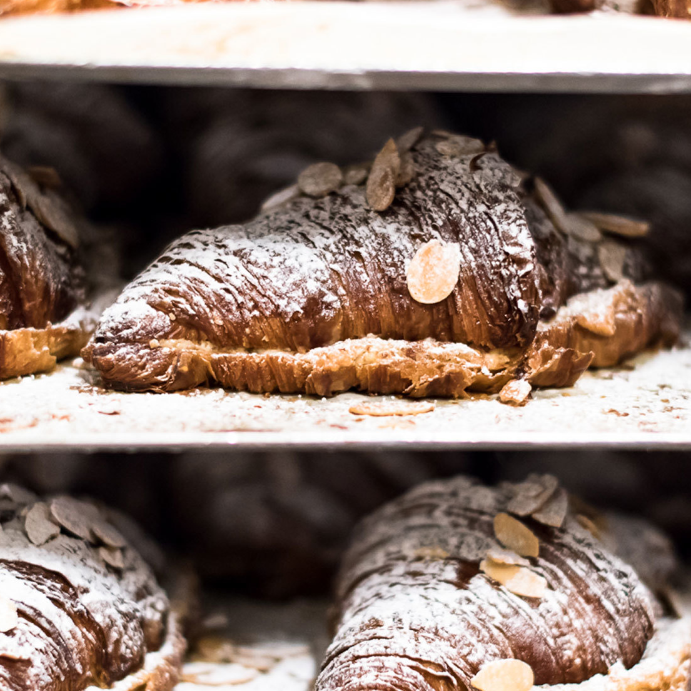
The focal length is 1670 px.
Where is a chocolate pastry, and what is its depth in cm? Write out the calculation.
Pixel: (391, 284)
Edge pixels: (104, 316), (673, 290)
Apparent span = sqrt((673 - 104)**2 + (316 - 290)**2) = 570 px
Real span ~ 15.5 cm
Distance from the camera = focal length * real span / apparent span = 1670 * 15.5 / 570 = 45.4 cm
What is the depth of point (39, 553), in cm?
47.1
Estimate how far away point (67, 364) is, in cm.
47.3
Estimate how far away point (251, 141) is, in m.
0.589
